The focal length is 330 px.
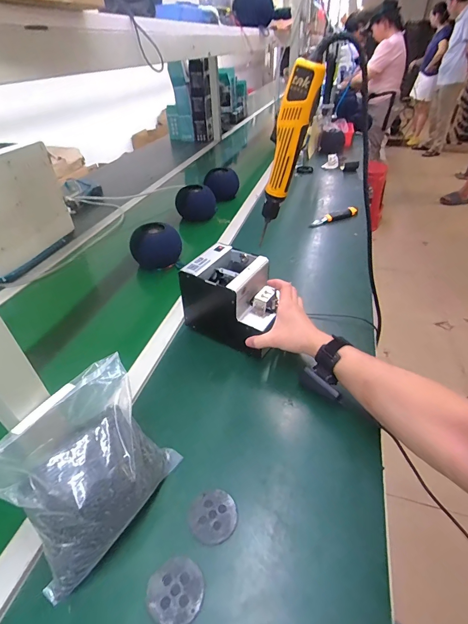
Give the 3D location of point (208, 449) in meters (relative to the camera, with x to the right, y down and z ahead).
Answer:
(-0.037, 0.202, 0.480)

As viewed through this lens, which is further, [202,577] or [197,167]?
[197,167]

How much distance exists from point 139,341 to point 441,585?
1.009 m

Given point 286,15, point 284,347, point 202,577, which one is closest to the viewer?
point 202,577

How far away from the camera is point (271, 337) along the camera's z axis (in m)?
0.558

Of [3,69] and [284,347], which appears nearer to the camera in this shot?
[3,69]

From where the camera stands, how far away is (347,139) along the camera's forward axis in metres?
1.784

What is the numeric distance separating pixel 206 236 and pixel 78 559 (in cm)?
96.1

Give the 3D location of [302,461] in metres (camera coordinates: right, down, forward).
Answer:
(0.098, 0.214, 0.465)

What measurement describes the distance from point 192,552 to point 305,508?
0.150 meters

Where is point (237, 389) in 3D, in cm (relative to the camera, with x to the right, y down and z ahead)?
(0.6, 13.2, 55.1)

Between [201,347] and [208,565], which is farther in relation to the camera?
[201,347]

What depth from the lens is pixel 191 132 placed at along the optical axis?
6.206 ft

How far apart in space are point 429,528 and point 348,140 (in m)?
1.784

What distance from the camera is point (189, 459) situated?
0.471m

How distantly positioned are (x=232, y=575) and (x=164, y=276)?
2.186ft

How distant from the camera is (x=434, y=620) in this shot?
840mm

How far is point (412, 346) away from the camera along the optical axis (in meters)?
1.510

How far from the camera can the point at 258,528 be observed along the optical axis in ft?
1.323

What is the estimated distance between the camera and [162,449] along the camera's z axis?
481 millimetres

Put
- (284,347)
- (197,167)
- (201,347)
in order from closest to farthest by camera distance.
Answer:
(284,347) < (201,347) < (197,167)

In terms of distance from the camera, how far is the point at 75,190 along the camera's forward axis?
51.20 inches

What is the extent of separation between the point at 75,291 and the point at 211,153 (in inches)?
52.44
